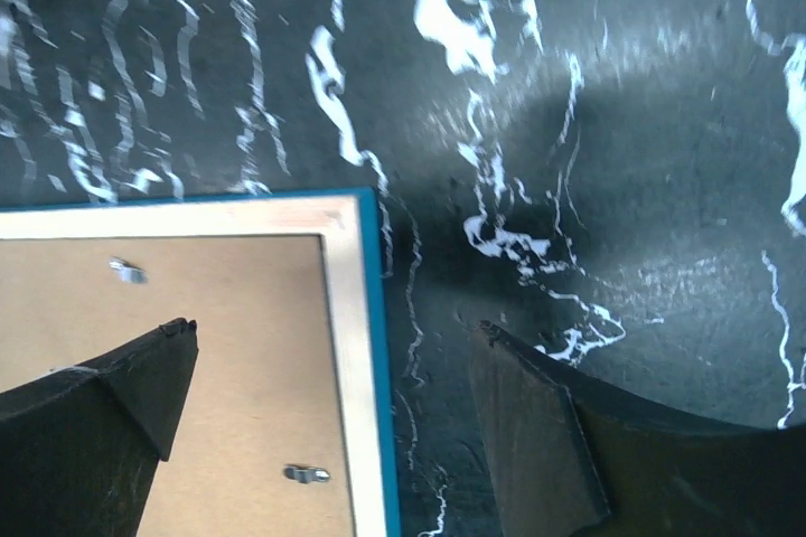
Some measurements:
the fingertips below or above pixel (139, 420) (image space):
above
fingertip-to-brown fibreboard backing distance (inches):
8.7
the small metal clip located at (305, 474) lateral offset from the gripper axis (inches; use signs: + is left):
0.6
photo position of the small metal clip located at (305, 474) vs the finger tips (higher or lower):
lower
